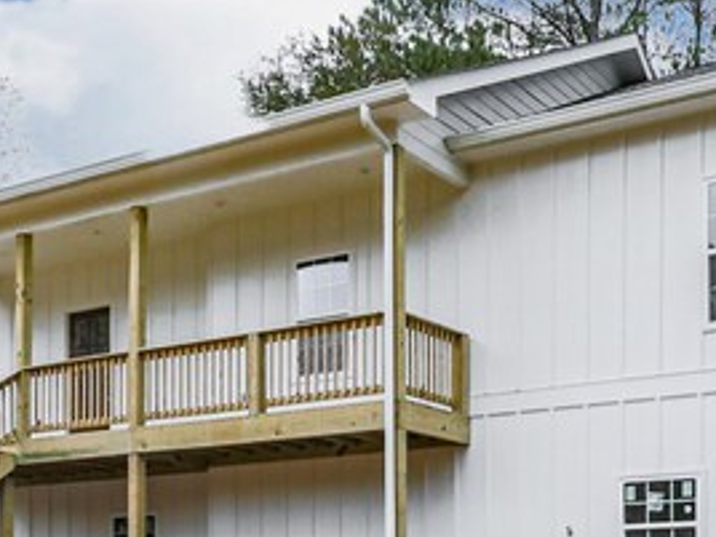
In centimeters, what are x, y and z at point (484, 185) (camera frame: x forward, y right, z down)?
(1889, 142, -92)

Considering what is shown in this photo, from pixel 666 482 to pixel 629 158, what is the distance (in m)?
3.44

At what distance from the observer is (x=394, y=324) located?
57.4 ft

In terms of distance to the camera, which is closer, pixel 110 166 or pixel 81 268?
pixel 110 166

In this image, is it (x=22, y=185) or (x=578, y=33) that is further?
(x=578, y=33)

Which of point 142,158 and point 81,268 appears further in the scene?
point 81,268

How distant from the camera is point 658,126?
58.0 feet

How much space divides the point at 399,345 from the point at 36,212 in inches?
218

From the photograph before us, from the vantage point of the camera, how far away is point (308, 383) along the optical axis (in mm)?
18594

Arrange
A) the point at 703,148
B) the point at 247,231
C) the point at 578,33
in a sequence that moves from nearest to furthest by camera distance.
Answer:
the point at 703,148, the point at 247,231, the point at 578,33

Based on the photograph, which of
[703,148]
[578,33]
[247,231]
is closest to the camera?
[703,148]

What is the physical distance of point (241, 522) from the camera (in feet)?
66.8

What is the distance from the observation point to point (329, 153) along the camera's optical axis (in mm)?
18089

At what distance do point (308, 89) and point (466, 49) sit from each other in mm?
4230

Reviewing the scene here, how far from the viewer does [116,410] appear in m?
19.6

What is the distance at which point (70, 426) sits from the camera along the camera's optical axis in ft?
64.7

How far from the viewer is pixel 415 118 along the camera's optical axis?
1774 cm

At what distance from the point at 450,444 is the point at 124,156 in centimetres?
498

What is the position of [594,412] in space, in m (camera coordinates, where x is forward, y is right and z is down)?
(17.66, 2.49, 1.52)

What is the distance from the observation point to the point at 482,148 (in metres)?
18.7

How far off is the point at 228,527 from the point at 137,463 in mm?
1949

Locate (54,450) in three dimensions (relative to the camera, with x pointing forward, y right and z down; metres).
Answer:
(19.72, -3.60, 2.16)

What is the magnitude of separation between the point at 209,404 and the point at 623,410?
4.65 m
